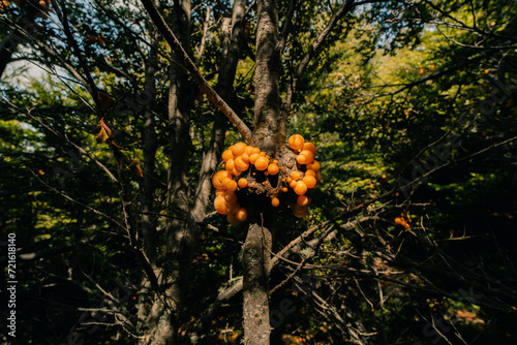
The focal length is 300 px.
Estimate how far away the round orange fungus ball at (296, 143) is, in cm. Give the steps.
Endpoints: (296, 134), (296, 151)
Actual span ≈ 4.3 cm
Span in the image = 151 − 134 = 17 px
Depth = focal length × actual span / span in the image = 300 × 4.3 / 17 = 75.9 cm
